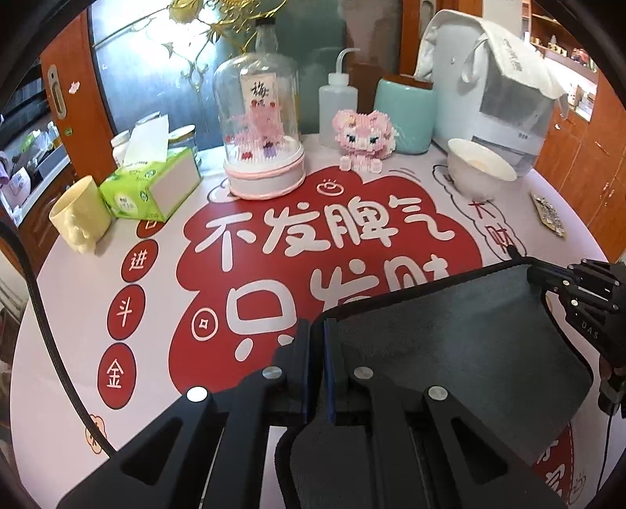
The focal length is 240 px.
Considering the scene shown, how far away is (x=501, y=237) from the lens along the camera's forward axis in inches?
9.39

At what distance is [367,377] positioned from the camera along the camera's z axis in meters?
0.07

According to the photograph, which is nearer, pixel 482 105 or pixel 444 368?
pixel 444 368

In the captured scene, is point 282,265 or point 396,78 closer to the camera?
point 282,265

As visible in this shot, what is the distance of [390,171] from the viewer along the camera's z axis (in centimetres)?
32.0

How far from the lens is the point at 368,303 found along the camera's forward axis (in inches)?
7.12

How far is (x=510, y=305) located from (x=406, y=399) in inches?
7.33

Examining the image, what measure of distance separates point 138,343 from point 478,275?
326 mm

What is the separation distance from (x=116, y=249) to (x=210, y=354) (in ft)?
0.70

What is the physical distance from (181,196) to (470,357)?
1.192 ft

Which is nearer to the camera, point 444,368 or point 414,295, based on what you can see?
point 444,368

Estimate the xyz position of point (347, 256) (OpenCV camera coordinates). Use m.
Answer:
(0.033, -0.008, 0.223)

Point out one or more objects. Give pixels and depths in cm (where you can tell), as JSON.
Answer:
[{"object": "squeeze bottle", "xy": [336, 106]}, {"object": "dark grey towel", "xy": [449, 333], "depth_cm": 15.6}, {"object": "tissue box", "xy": [153, 184], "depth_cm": 22.7}, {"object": "table", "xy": [117, 243], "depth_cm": 24.8}, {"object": "yellow cup", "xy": [78, 213]}, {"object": "glass dome", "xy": [262, 129]}]

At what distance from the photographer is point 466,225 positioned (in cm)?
25.0

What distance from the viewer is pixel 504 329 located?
0.15m

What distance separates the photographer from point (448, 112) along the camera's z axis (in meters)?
0.30

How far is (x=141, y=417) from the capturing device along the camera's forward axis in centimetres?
12.7

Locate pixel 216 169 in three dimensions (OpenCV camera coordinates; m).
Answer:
(-0.148, -0.150, 0.337)
